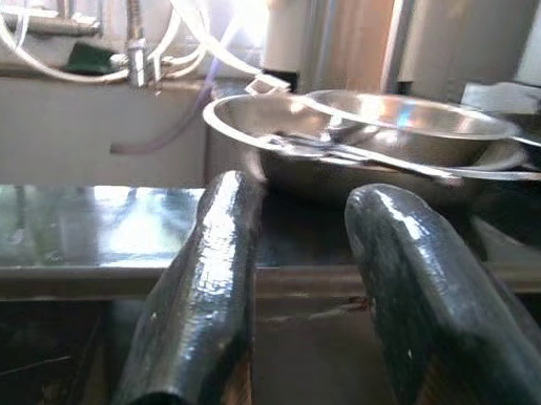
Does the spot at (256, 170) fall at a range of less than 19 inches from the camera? Yes
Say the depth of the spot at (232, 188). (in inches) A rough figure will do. The camera is 4 inches from the spot at (232, 188).
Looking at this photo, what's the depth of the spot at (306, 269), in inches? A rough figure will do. I'd estimate 7 inches.
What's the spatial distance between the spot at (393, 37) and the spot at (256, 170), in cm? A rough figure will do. That's roughly 28 centimeters.
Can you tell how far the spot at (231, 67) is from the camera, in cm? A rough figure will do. About 58 centimeters from the camera.
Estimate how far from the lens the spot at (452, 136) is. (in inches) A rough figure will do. The spot at (452, 136) sits about 9 inches away.
